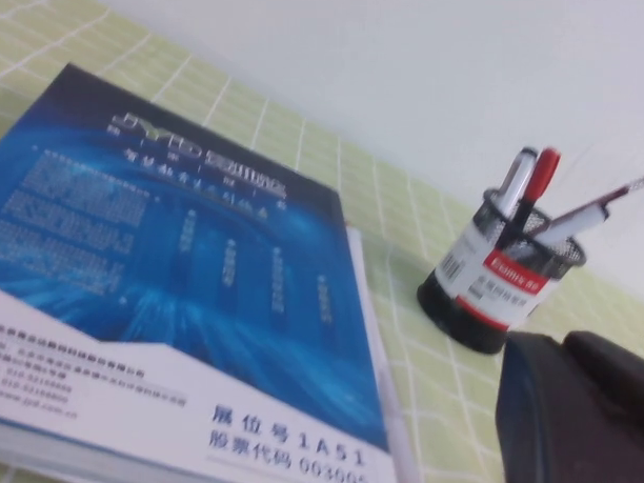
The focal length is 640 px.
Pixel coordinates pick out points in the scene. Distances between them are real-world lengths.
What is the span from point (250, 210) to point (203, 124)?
0.220 meters

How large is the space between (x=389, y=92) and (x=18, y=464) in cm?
62.1

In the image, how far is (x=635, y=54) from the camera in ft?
2.379

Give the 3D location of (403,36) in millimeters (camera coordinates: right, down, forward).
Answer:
(92, -231, 724)

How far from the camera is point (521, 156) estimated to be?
50.8 centimetres

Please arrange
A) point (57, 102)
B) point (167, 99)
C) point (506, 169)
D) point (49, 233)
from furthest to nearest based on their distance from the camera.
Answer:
point (506, 169), point (167, 99), point (57, 102), point (49, 233)

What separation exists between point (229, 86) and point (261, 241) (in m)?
0.384

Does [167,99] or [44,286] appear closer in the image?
[44,286]

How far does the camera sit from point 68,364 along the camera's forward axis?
23.6cm

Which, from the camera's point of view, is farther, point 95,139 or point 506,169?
point 506,169

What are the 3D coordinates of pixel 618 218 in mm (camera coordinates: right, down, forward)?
(375, -29, 822)

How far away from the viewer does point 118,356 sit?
250 millimetres

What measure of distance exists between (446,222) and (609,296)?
24.9 cm

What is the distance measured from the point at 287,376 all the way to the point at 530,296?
252 mm

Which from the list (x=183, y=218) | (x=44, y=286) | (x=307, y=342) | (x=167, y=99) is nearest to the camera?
(x=44, y=286)

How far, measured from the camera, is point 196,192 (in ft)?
1.251

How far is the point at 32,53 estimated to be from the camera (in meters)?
0.525

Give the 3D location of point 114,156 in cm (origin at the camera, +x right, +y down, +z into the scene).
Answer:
(-12.0, -4.9, 36.8)

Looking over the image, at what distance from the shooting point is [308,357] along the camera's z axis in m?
0.309

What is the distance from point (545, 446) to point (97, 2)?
0.747 meters

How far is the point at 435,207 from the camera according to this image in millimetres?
739

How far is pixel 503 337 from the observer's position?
0.494 metres

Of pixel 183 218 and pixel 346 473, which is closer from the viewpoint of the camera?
pixel 346 473
